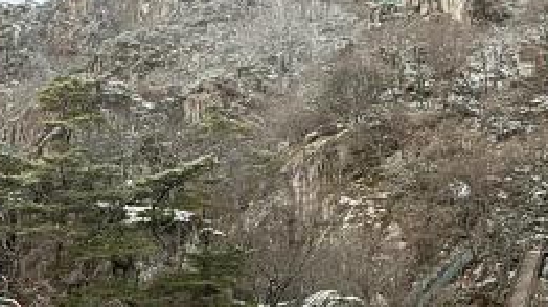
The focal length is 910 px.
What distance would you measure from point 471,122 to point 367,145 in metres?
4.57

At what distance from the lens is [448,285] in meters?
29.6

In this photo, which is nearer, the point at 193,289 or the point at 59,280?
the point at 193,289

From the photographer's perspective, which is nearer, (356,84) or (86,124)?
(86,124)

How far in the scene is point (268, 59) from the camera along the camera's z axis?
59.5m

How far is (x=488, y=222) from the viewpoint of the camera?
31.7m

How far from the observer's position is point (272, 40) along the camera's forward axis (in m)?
66.8

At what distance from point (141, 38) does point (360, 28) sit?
20.0 m

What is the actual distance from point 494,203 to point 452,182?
5.89 ft

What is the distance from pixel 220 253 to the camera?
24.8 m

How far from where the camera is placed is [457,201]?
32.7 meters

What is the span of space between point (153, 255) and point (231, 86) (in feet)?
77.1

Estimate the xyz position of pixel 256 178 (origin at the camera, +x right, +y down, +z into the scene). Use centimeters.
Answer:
(-70, 101, 3661)

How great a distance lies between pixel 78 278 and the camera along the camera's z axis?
31.0 meters

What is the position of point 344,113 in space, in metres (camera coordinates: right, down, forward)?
(3.17, -1.79, 40.92)

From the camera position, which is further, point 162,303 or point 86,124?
point 86,124

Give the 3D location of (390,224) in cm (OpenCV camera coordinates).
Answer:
(419, 256, 3270)

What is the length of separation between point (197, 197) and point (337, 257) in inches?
196

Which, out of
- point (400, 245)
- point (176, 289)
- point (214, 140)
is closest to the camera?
point (176, 289)

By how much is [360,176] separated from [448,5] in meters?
17.9

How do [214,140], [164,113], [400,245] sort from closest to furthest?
[400,245]
[214,140]
[164,113]

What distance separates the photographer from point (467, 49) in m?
44.1

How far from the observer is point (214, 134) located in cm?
3791
